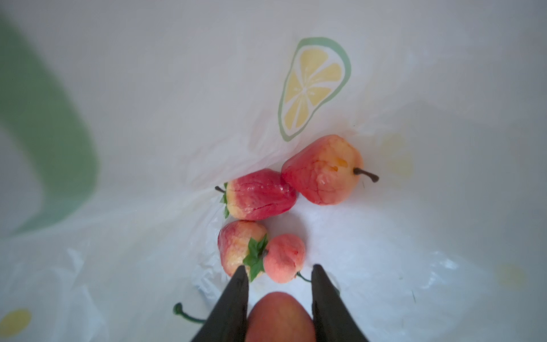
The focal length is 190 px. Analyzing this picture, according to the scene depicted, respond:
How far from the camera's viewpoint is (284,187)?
18.7 centimetres

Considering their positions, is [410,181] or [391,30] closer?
[410,181]

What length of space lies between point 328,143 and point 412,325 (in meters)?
0.139

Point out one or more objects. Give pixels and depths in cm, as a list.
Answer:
- red fruit (279,316): 7.3 cm

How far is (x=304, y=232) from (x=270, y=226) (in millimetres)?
42

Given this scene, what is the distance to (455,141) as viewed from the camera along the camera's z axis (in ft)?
0.469

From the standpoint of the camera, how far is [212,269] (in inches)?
9.86

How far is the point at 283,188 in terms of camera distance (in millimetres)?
186

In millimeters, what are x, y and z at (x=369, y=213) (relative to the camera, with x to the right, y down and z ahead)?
(78, 38, 166)

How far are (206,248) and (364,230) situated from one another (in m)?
0.206

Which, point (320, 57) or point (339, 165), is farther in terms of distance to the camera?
point (320, 57)

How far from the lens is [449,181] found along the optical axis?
0.464 ft

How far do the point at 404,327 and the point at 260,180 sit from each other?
156mm

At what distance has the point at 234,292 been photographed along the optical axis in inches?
2.93

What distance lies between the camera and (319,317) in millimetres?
66

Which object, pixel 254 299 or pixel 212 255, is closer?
pixel 254 299

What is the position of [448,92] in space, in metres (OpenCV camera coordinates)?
(0.132, -0.054, 0.150)

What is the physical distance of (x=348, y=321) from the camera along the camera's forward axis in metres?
0.058
